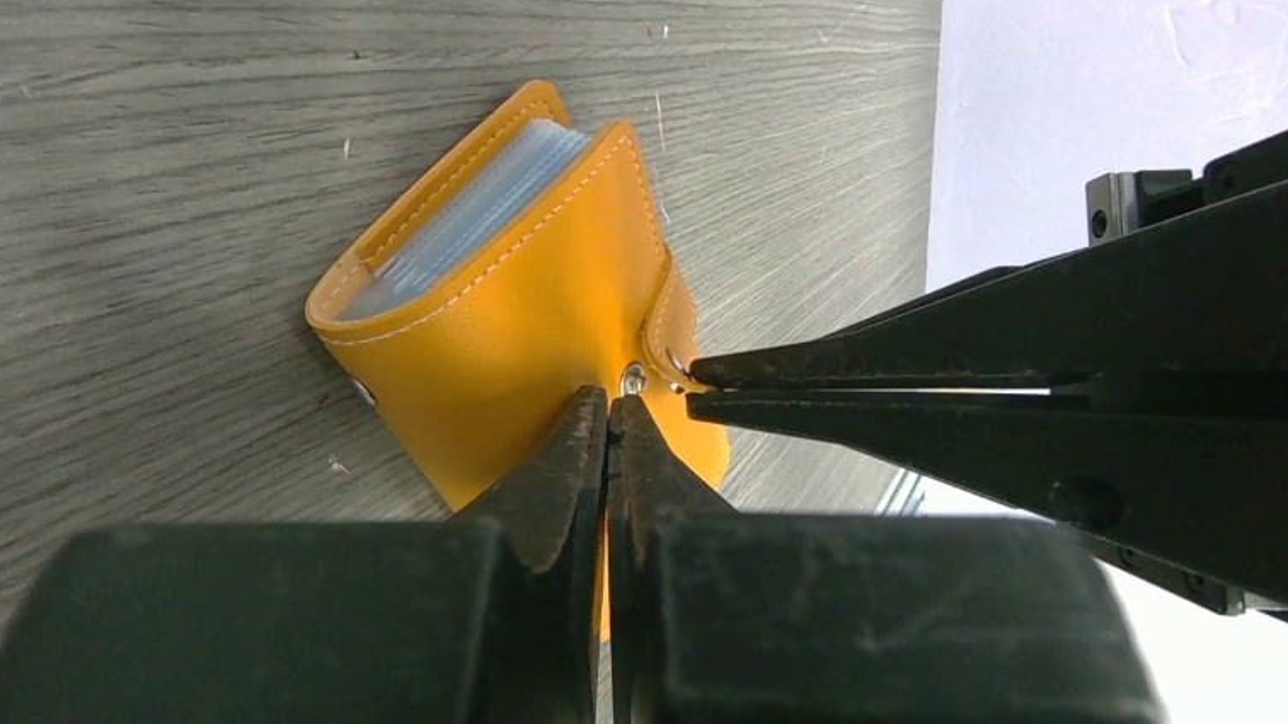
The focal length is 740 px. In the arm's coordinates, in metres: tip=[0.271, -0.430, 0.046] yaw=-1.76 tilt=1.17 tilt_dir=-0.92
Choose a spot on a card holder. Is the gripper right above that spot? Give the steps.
Card holder: at (488, 316)
Spot straight below the gripper: (602, 407)
Error right in the image ~ -0.034 m
Error up in the image ~ 0.022 m
Image right, in the arm's axes = (cos(yaw), sin(yaw)) = (cos(-1.76), sin(-1.76)) = (-0.188, -0.982)
Image up, in the arm's axes = (-sin(yaw), cos(yaw)) = (0.982, -0.188)
Move = error right * image right + error up * image up = -0.034 * (-0.188, -0.982) + 0.022 * (0.982, -0.188) = (0.028, 0.029) m
Goal = tip + move = (0.271, -0.430) + (0.028, 0.029) = (0.299, -0.401) m
Length of the move = sqrt(0.028**2 + 0.029**2) = 0.040 m
Lined up (within 0.02 m)? 0.040 >= 0.02, so no
